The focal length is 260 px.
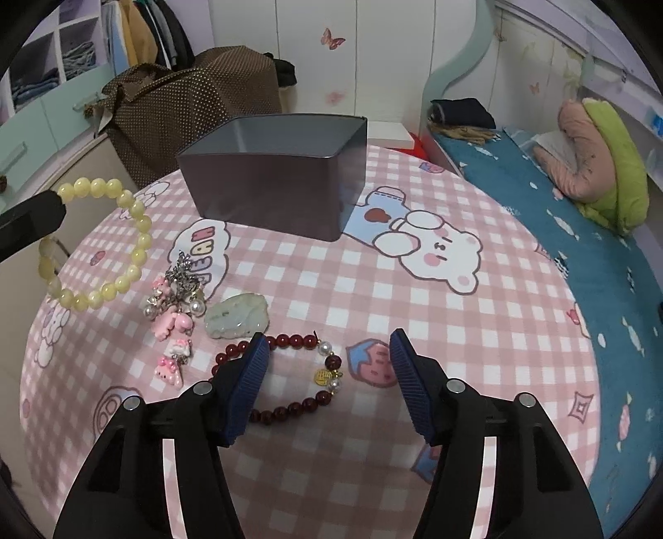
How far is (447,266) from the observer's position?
0.17 meters

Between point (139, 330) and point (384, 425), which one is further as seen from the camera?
point (139, 330)

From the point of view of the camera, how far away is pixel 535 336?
0.422ft

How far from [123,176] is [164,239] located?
843mm

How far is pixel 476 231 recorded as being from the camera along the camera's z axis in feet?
0.63

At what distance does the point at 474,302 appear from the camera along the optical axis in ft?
0.49

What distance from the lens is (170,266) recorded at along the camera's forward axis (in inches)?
7.33

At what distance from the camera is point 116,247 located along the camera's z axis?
21.1 centimetres

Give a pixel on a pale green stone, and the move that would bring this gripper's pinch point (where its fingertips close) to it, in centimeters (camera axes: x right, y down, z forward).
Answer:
[238,317], offset (-5.3, -1.2, 1.7)

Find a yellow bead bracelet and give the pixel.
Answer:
(103, 232)

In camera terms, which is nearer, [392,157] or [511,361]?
[511,361]

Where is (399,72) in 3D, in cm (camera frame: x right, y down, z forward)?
(39.3, -108.5, 100.9)

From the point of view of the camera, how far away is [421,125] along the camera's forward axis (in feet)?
3.99

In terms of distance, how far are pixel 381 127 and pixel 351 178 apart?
1.25 metres

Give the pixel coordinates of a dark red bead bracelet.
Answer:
(290, 377)

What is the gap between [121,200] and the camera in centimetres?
9.1

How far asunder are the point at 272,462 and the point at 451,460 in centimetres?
9.2

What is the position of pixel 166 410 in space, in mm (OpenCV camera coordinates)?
(-53, 45, 65)

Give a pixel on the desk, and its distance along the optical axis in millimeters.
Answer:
(476,332), 137 millimeters

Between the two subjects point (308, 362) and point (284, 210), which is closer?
point (308, 362)
